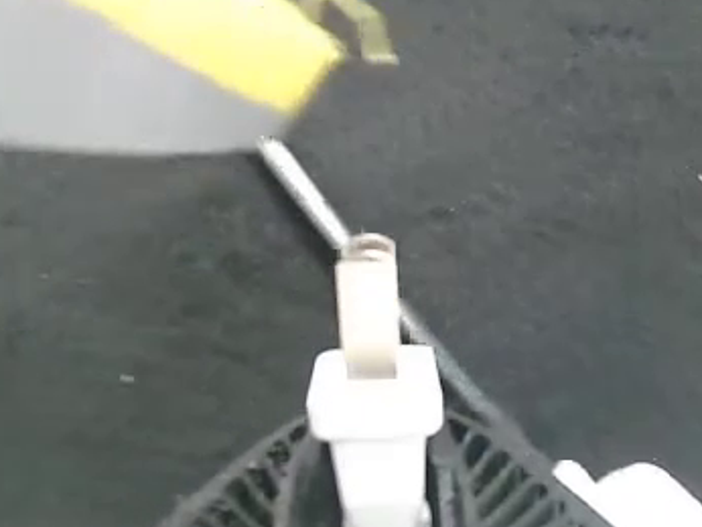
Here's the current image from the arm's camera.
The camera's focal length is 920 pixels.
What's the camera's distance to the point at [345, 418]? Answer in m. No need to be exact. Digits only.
0.11
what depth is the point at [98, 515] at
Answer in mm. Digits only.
150
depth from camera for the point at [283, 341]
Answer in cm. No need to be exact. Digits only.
16
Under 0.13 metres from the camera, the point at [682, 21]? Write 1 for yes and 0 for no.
0
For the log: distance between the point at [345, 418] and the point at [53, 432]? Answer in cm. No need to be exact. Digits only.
6
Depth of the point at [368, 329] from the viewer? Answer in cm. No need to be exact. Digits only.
11
